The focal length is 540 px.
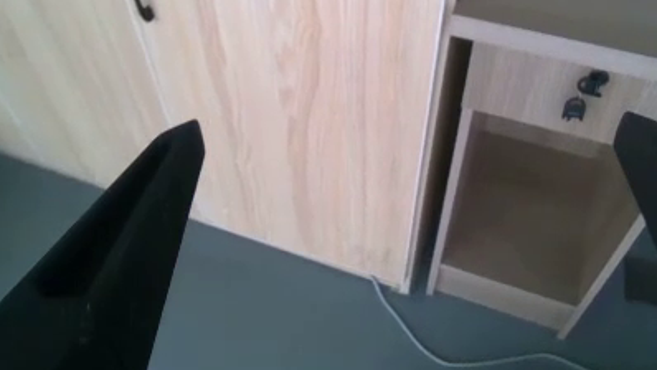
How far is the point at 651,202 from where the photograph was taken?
0.370 feet

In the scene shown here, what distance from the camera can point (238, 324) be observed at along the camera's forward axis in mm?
1118

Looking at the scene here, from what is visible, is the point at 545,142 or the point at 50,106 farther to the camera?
the point at 545,142

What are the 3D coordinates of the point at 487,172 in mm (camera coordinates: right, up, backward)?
(349, 25, -1171)

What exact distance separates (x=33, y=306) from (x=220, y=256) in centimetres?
115.1

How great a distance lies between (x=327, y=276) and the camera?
1.17m

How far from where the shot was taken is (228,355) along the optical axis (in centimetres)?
108.2

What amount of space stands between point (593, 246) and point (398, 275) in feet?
1.18

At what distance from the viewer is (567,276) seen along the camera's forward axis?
102.9cm

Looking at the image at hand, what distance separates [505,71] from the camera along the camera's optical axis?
2.096 ft

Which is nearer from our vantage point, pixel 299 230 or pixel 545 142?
pixel 299 230

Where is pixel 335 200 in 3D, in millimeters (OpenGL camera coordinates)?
(14, -28, -938)

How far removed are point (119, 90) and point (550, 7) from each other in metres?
0.69

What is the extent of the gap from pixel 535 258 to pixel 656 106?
51.4 cm

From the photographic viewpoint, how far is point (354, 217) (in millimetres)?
955

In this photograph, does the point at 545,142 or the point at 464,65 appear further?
the point at 545,142

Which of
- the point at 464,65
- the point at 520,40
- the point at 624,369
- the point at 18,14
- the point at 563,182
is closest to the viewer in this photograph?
the point at 520,40

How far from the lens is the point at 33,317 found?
81 mm

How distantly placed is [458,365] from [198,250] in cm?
59.7

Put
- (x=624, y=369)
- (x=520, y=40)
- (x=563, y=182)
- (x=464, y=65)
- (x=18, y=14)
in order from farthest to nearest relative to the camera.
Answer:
(x=563, y=182) → (x=624, y=369) → (x=18, y=14) → (x=464, y=65) → (x=520, y=40)

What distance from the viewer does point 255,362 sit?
1071mm

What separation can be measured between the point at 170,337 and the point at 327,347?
12.21 inches

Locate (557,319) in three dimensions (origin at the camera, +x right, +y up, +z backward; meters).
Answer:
(0.446, -0.263, -1.047)
